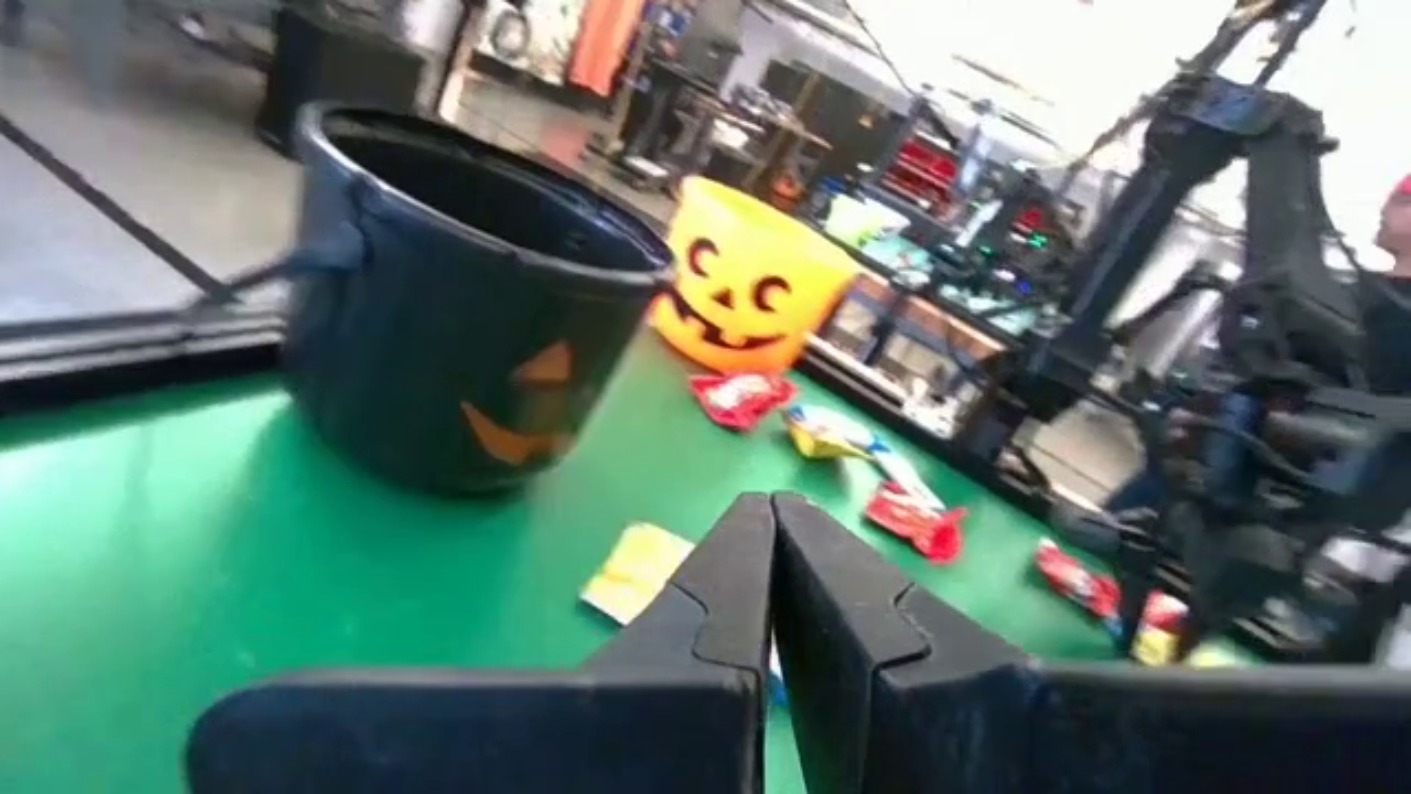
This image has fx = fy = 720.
Query: If you rescaled a life-size picture of the black bucket seen at (481, 276) to the real size of the red packet seen at (737, 398), would it get smaller?
Result: yes
Query: To slide the black bucket seen at (481, 276) away from the centre of the photo, which side of it should I push, right or left?
Result: right
Query: Viewed in portrait after a clockwise quarter-turn, does the black bucket seen at (481, 276) lie toward the top or bottom?
Result: top
